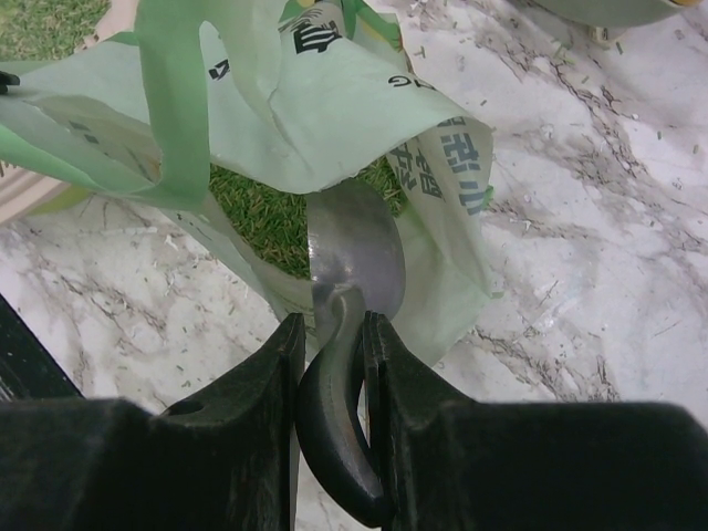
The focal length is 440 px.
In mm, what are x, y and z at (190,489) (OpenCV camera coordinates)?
(-20, 27, 52)

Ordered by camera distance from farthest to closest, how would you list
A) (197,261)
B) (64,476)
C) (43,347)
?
1. (43,347)
2. (197,261)
3. (64,476)

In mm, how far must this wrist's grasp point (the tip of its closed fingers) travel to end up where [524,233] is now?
231

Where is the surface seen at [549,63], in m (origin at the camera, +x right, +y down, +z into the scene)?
(0.146, -0.154, 0.326)

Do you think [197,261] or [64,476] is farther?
[197,261]

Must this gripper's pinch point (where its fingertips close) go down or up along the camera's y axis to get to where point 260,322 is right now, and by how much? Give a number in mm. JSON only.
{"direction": "down", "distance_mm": 30}

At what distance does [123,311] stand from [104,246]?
0.215ft

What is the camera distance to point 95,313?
1.372 ft

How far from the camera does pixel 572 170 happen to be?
1.060 ft

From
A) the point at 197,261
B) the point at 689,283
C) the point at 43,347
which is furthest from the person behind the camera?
the point at 43,347

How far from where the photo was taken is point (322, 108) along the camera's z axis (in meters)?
0.137

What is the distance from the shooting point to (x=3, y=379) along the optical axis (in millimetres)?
442

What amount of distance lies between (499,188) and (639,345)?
0.503 ft

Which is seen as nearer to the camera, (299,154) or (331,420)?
(331,420)

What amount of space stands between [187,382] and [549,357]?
31.0 centimetres

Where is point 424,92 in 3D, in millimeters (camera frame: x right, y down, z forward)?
(21, -54, 133)

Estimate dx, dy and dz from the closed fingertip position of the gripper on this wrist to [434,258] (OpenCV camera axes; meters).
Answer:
(0.041, -0.022, 0.040)

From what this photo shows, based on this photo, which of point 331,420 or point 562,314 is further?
point 562,314

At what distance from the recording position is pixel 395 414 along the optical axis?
69 mm

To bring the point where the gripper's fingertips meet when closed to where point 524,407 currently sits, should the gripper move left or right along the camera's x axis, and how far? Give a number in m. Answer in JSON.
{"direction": "right", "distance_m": 0.020}

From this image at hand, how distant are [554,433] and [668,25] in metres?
0.392

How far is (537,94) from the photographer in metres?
0.328

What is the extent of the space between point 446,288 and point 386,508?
0.118 metres

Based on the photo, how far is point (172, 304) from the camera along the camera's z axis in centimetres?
39.9

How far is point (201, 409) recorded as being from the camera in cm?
7.0

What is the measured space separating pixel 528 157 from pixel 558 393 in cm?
18.0

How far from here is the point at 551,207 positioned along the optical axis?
32.6 cm
